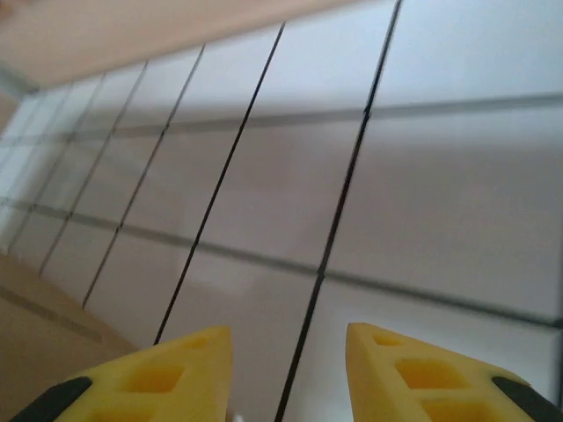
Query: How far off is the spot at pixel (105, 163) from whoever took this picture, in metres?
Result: 0.363 metres
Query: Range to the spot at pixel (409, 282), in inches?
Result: 6.2 inches
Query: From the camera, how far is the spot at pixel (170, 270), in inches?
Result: 9.5 inches
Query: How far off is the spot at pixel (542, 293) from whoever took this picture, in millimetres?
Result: 130 millimetres
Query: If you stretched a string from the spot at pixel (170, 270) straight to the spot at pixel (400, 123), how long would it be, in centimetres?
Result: 17.7 centimetres
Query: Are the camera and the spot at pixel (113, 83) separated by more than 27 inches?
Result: no
